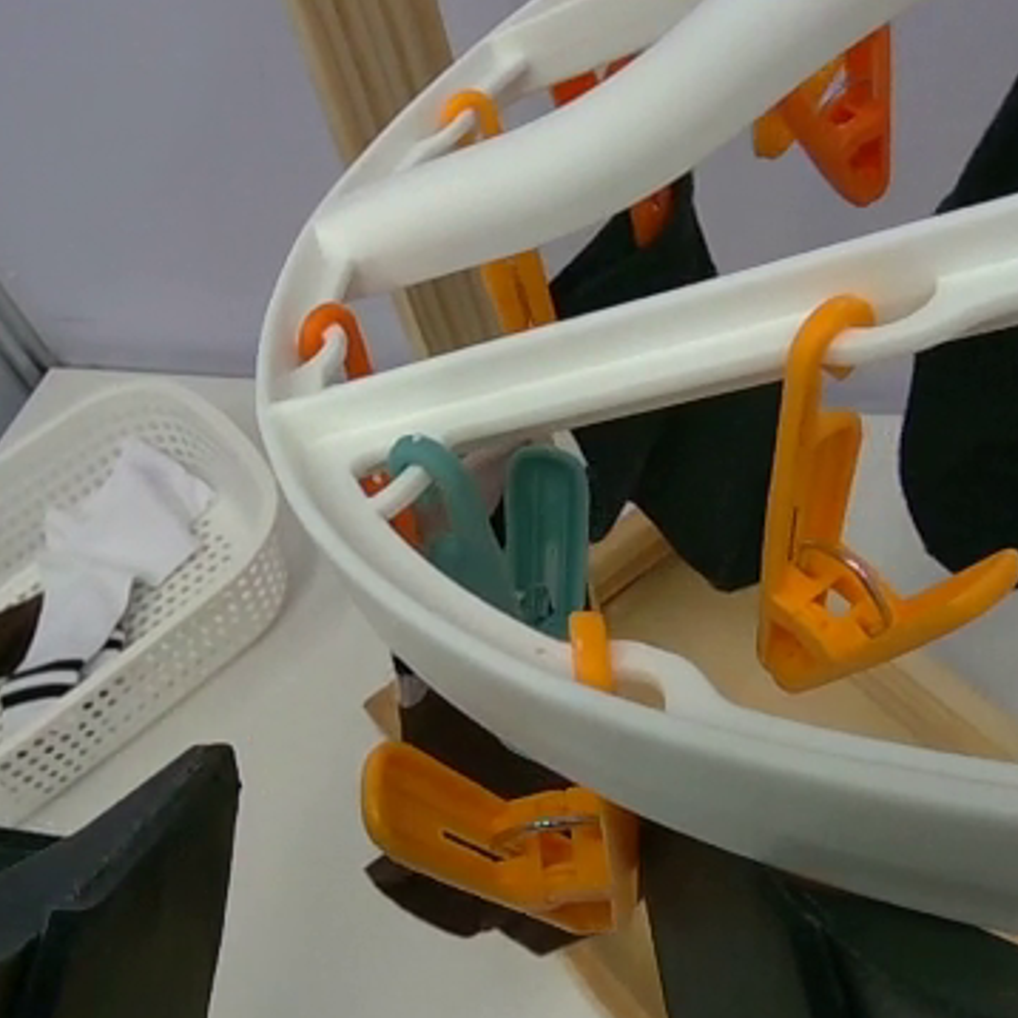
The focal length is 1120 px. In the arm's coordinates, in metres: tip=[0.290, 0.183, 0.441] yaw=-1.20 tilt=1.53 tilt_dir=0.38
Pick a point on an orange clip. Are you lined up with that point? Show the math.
Orange clip: pixel (507, 831)
Where the gripper would land if lowered straight down: (433, 774)
Error right in the image ≈ 0.008 m
Error up in the image ≈ -0.006 m
Image right, in the arm's axes = (cos(yaw), sin(yaw)) = (cos(-1.20), sin(-1.20)) = (0.362, -0.932)
Image up, in the arm's axes = (-sin(yaw), cos(yaw)) = (0.932, 0.362)
Move = error right × image right + error up × image up = 0.008 × (0.362, -0.932) + (-0.006) × (0.932, 0.362) = (-0.003, -0.010) m
Target = tip + move = (0.290, 0.183) + (-0.003, -0.010) = (0.287, 0.173) m
Length of the move = √((-0.003)² + (-0.010)²) = 0.010 m
Lined up (within 0.02 m)? 0.010 < 0.02, so yes
